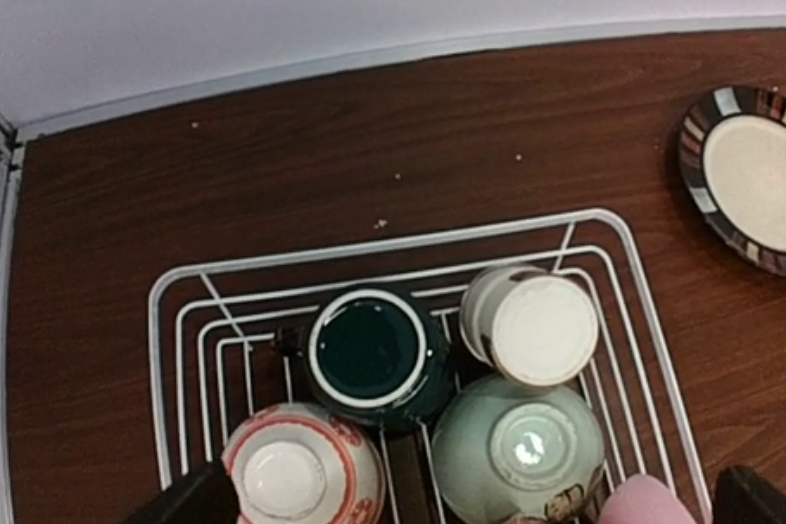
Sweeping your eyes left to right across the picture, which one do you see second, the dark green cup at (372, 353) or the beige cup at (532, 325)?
The beige cup

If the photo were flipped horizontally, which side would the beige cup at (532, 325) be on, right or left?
Left

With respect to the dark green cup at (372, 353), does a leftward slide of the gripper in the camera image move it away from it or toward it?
Toward it

